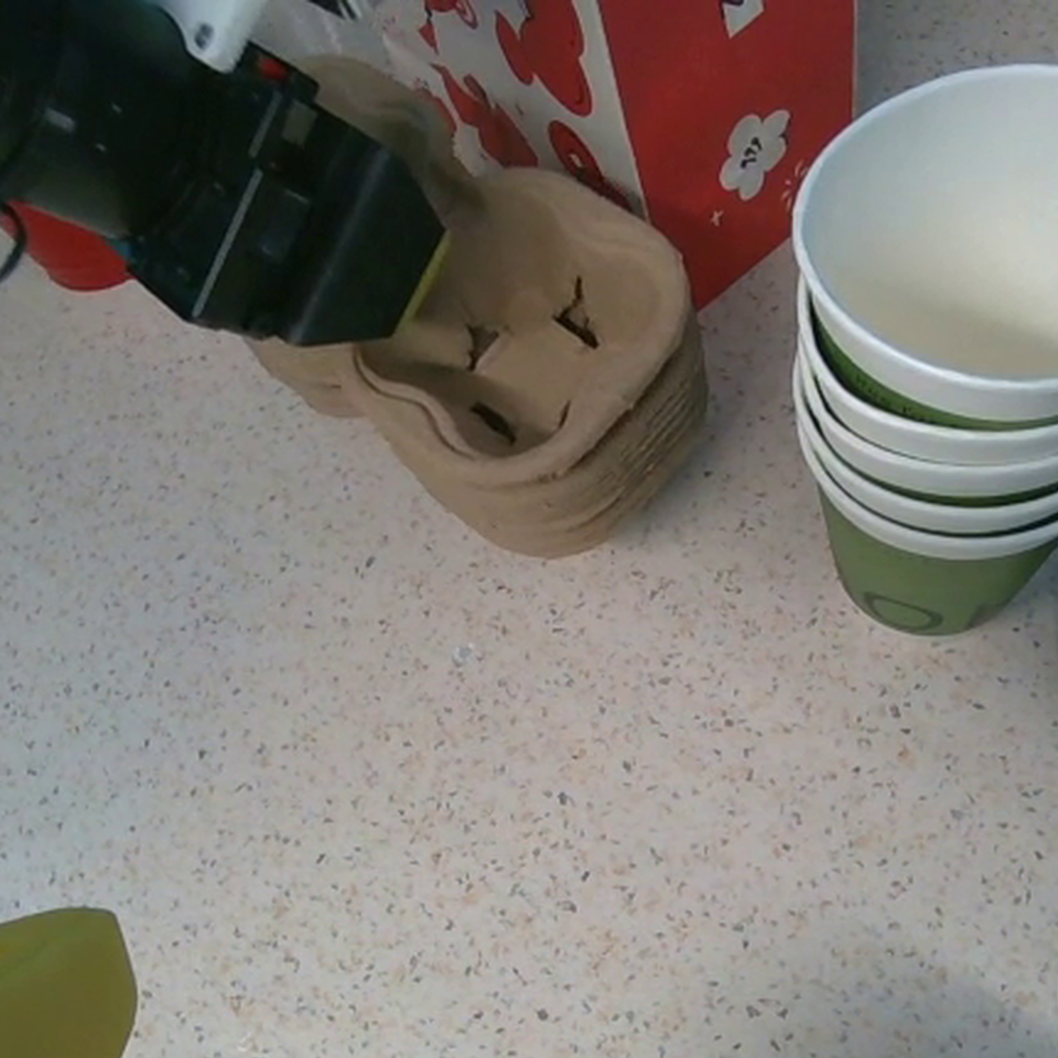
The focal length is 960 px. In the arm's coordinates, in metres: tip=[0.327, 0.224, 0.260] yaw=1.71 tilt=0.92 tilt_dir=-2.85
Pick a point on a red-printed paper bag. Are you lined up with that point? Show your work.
Red-printed paper bag: pixel (693, 109)
Where the gripper would land if lowered straight down: (745, 1023)
Error right in the image ≈ 0.010 m (measured parallel to the ground, though from here the point appears left of the landing spot)
Error up in the image ≈ 0.295 m
Image right, in the arm's axes = (cos(yaw), sin(yaw)) = (cos(1.71), sin(1.71)) = (-0.139, 0.990)
Image up, in the arm's axes = (-sin(yaw), cos(yaw)) = (-0.990, -0.139)
Move = error right * image right + error up * image up = 0.010 * (-0.139, 0.990) + 0.295 * (-0.990, -0.139) = (-0.293, -0.031) m
Goal = tip + move = (0.327, 0.224) + (-0.293, -0.031) = (0.034, 0.193) m
Length of the move = sqrt((-0.293)^2 + (-0.031)^2) = 0.295 m
Lined up (within 0.02 m)? 0.295 >= 0.02, so no
